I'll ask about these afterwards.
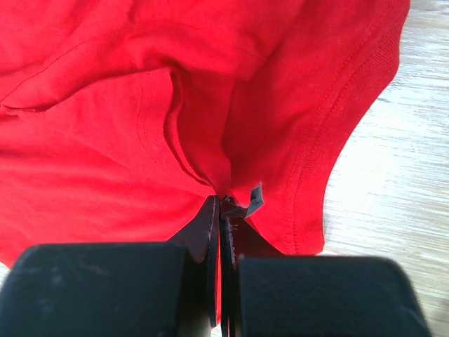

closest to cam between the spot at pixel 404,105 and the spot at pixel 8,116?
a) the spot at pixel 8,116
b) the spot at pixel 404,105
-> b
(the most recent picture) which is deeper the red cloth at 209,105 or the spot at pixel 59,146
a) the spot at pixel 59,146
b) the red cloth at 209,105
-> a
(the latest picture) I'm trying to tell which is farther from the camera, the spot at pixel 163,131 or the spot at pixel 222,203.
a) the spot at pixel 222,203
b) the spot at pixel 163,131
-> b
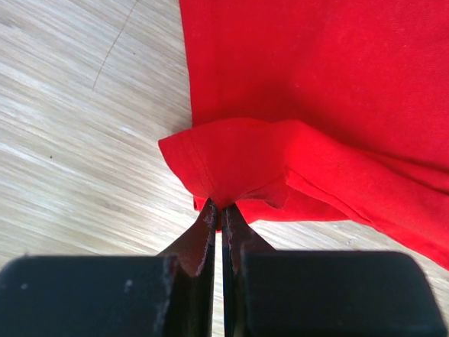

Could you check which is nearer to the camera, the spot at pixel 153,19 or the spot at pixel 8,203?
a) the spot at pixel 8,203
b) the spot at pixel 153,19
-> b
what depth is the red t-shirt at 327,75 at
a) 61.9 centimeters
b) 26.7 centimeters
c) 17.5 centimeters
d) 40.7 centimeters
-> c
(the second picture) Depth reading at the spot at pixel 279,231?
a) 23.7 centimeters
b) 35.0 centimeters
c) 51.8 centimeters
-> a
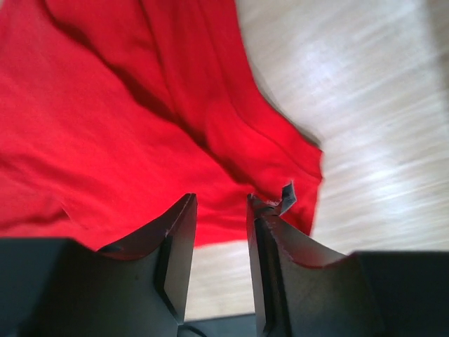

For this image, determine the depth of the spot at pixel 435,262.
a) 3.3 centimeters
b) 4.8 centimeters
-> a
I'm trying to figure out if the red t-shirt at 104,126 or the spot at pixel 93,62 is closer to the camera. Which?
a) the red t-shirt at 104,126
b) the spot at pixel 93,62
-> b
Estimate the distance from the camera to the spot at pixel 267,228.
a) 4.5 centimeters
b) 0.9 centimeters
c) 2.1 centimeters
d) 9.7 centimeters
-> d
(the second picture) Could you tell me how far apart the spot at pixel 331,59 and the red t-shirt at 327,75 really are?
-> 1.0 centimeters.
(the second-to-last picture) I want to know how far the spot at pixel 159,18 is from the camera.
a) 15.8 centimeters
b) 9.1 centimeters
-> a
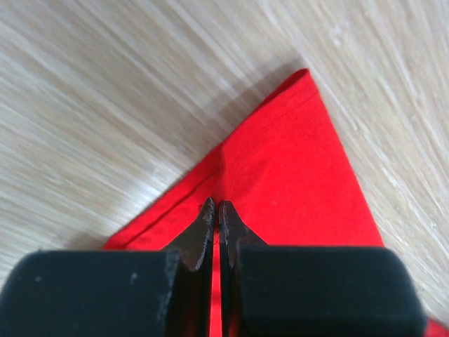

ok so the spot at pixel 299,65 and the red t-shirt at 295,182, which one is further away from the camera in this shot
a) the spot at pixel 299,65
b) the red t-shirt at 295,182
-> b
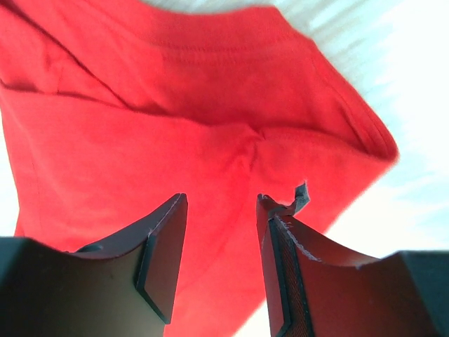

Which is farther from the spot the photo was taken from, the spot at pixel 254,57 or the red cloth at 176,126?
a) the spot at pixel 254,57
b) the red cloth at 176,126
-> b
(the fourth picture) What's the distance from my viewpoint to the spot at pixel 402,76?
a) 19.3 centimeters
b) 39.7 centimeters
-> a
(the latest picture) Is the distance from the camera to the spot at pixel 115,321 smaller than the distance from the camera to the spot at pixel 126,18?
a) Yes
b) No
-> a
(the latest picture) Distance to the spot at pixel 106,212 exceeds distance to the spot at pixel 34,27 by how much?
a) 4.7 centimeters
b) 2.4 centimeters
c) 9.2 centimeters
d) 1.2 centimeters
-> a
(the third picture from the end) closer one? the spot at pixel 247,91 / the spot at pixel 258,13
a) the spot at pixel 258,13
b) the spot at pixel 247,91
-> a
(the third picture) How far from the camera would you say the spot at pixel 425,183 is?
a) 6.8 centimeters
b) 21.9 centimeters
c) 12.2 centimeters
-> b
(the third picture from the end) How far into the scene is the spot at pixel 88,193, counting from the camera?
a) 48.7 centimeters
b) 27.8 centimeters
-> b
